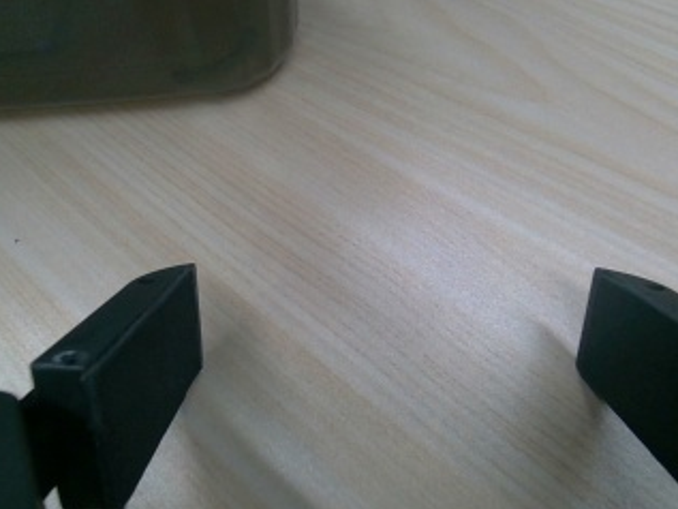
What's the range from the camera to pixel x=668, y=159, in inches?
5.0 inches
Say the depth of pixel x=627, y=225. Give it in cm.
11.6 centimeters
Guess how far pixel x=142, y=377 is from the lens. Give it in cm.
6.6 centimeters
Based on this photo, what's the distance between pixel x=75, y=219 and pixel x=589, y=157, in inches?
5.4 inches
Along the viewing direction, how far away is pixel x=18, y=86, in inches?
5.3 inches
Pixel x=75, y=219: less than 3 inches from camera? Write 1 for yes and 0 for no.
0
